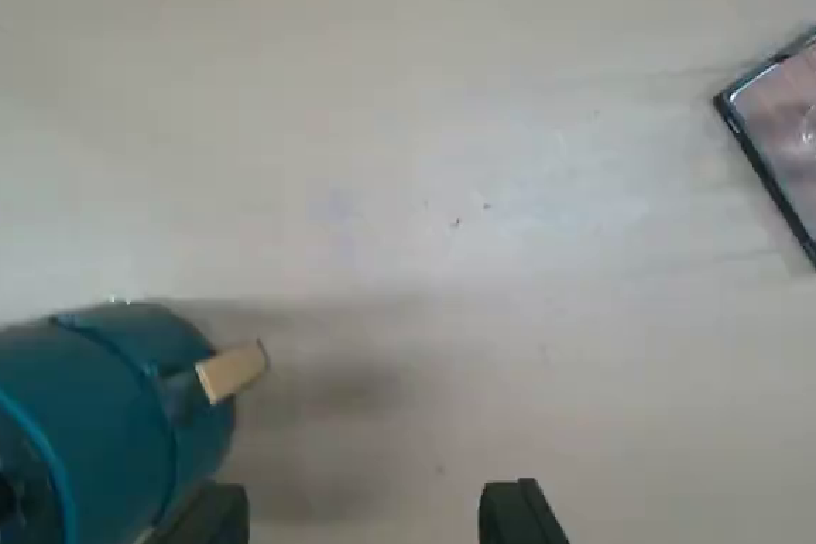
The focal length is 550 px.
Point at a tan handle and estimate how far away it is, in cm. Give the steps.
Location: (229, 370)
Endpoints: (225, 350), (242, 388)
Span in the image = √((242 − 225)² + (388 − 350)²) = 42 px
Physical span ≈ 3.8 cm
Distance from the camera = focal length × physical span / span in the image = 550 × 3.8 / 42 = 49.8 cm
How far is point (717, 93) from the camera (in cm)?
52.7
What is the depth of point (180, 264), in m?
0.575
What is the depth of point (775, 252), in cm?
54.4
